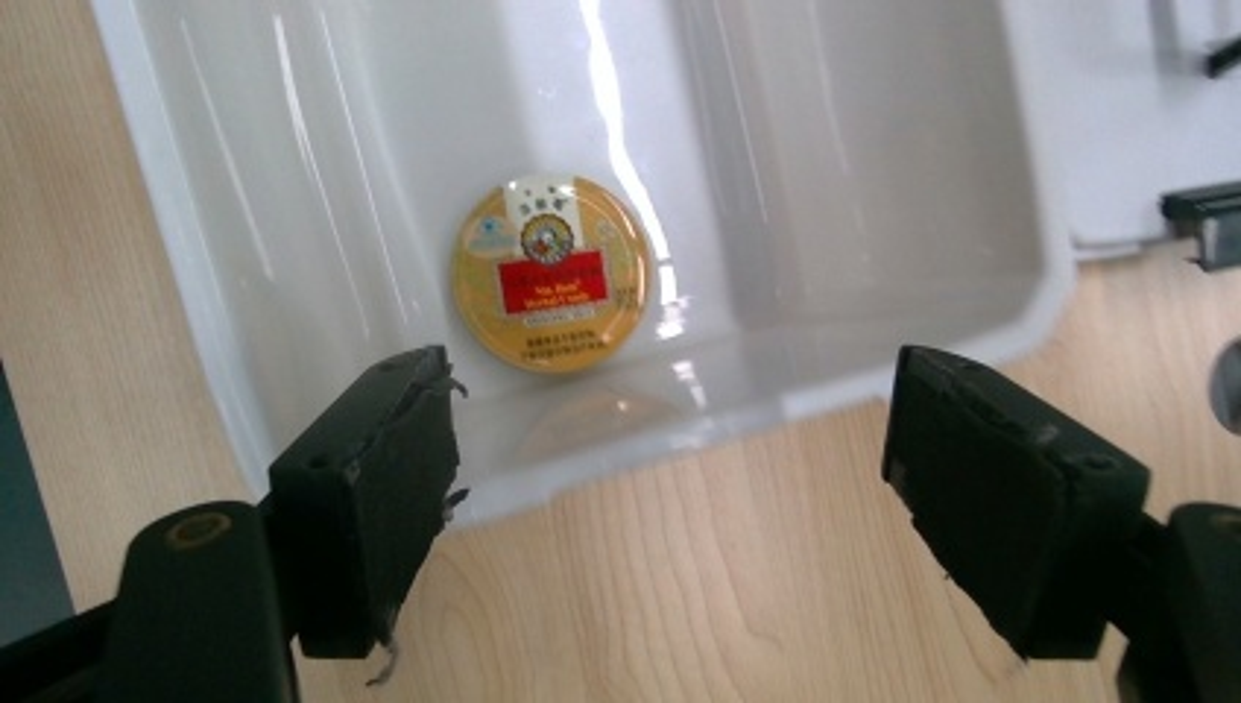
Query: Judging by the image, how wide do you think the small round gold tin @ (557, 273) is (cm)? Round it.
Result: Looks like 7 cm.
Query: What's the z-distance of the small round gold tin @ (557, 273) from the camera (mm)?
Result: It's about 231 mm away.
